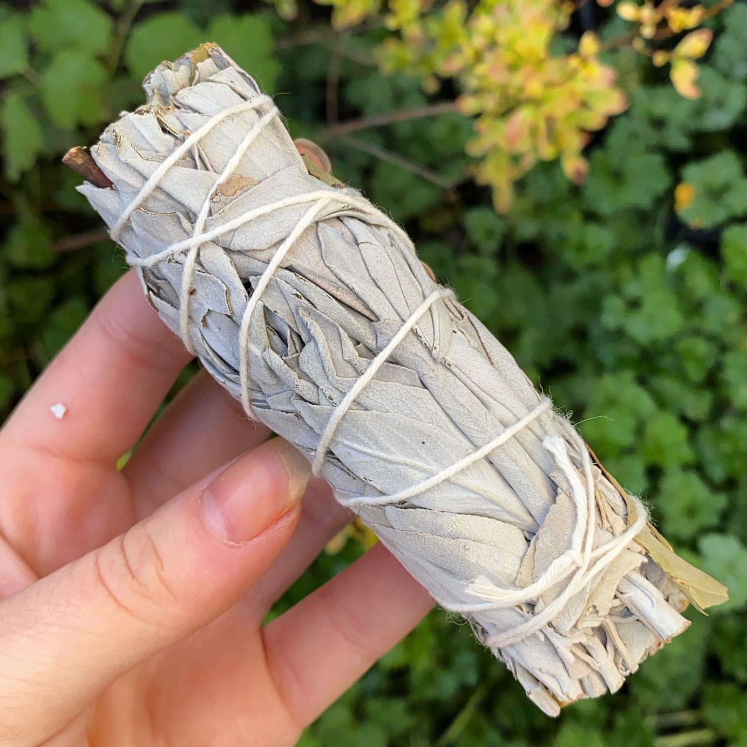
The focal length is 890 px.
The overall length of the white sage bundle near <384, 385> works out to 10.0 centimeters.
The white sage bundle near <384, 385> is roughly 2.9 centimeters across.
